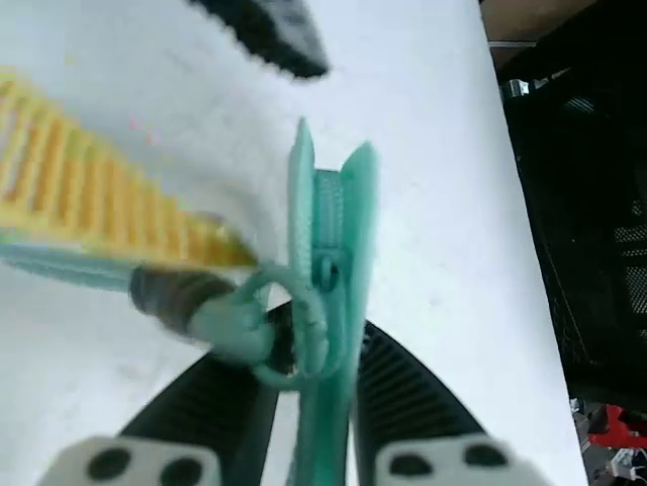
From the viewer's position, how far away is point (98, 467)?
72 millimetres

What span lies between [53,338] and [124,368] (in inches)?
1.53

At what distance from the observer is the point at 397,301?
0.372 metres

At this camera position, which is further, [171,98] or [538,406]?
[538,406]

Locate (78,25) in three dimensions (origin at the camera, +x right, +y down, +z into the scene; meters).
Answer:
(-0.149, -0.126, 0.264)

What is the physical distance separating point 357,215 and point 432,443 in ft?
0.194

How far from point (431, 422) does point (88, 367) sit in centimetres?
21.5

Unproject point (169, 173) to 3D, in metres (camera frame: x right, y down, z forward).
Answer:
(-0.102, -0.043, 0.281)

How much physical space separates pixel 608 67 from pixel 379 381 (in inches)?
23.05

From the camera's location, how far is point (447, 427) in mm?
89

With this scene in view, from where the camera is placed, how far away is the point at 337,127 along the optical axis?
14.20 inches

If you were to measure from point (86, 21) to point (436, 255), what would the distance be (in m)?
0.307

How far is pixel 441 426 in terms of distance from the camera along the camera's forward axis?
3.52 inches

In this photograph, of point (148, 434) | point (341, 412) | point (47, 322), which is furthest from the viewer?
point (47, 322)

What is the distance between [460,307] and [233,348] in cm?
33.5

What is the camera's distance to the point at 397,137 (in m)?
0.396

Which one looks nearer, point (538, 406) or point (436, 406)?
point (436, 406)

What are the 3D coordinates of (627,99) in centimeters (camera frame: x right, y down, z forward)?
(33.3, -16.3, 51.9)

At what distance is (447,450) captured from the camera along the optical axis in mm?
81

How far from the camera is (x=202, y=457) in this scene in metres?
0.076

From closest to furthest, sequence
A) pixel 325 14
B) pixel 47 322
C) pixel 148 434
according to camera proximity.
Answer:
1. pixel 148 434
2. pixel 47 322
3. pixel 325 14

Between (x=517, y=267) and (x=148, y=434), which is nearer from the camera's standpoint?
(x=148, y=434)

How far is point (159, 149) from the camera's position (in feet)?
0.921
